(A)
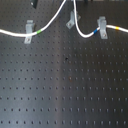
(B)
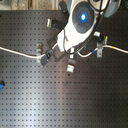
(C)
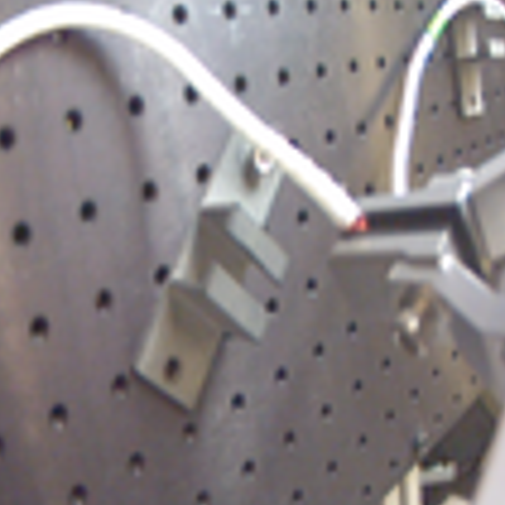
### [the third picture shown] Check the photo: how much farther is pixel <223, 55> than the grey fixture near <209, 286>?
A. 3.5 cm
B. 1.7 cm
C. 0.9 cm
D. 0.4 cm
A. 3.5 cm

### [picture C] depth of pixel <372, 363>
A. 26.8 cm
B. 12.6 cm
A. 26.8 cm

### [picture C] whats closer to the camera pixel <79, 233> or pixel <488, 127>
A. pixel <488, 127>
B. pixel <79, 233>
B. pixel <79, 233>

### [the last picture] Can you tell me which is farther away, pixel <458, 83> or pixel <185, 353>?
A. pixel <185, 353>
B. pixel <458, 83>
B. pixel <458, 83>

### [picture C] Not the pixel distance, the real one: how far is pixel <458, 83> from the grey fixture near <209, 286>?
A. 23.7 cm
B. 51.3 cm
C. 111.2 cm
A. 23.7 cm

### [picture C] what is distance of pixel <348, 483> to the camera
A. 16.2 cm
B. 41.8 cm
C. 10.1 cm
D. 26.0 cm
D. 26.0 cm

